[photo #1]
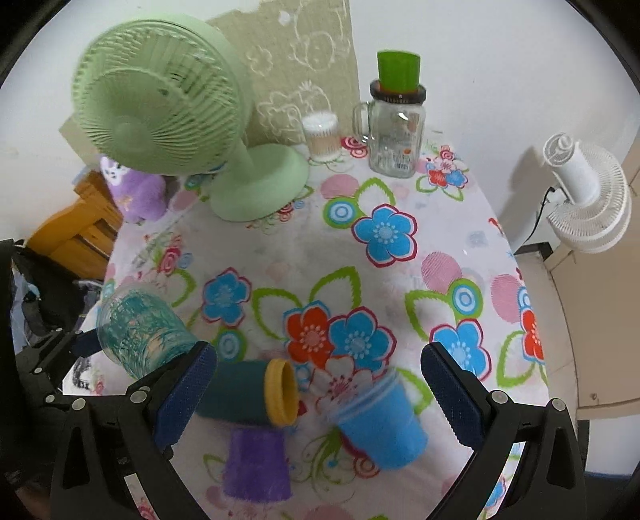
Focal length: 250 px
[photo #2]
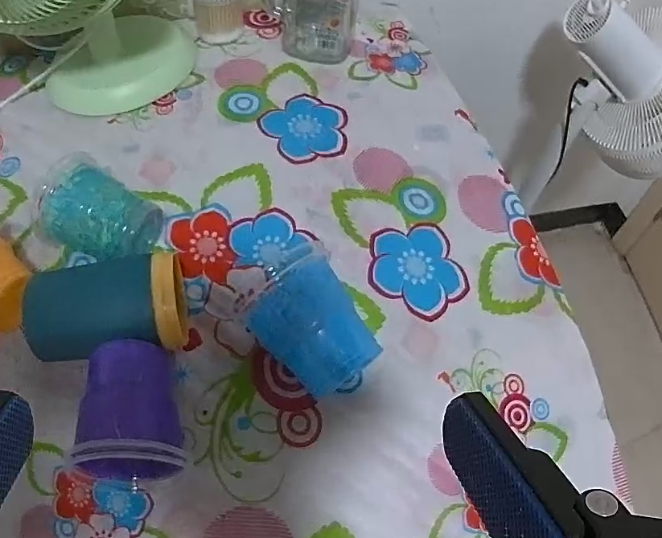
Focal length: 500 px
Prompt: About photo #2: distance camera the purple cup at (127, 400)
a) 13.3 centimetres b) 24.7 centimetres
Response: b

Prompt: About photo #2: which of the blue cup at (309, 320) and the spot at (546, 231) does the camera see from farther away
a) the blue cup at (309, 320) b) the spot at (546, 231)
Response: b

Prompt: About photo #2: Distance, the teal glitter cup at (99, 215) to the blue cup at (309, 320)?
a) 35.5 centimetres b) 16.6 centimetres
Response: b

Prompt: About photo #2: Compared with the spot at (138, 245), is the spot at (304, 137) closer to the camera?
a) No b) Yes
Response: a

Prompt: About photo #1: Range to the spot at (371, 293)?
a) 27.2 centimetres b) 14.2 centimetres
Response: a

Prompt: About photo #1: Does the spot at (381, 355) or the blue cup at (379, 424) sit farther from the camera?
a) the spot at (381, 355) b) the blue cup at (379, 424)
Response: a

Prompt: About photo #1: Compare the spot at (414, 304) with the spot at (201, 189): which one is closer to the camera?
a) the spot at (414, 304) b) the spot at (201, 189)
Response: a

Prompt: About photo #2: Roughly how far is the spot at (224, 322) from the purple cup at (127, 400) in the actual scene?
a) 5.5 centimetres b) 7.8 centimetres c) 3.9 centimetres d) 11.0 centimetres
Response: d

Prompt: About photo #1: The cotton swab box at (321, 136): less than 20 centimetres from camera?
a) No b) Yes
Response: a

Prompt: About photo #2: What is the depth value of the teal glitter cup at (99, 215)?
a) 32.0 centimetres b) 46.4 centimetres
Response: a

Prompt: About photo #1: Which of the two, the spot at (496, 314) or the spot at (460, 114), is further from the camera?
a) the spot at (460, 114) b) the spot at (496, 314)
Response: a

